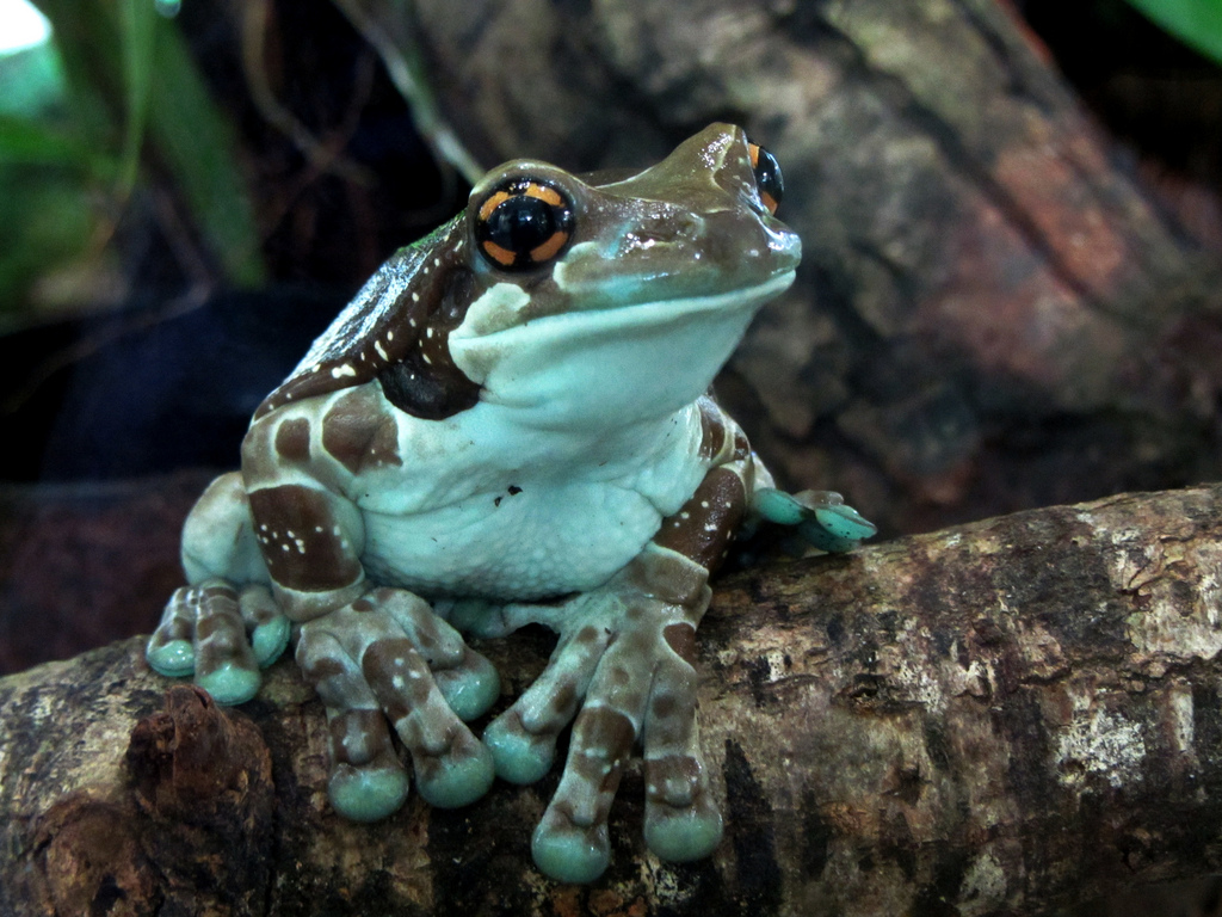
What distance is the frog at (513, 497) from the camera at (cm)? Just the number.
12.7
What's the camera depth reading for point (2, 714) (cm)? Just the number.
12.4
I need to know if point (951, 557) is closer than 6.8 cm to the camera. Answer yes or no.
No
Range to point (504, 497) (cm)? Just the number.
12.6
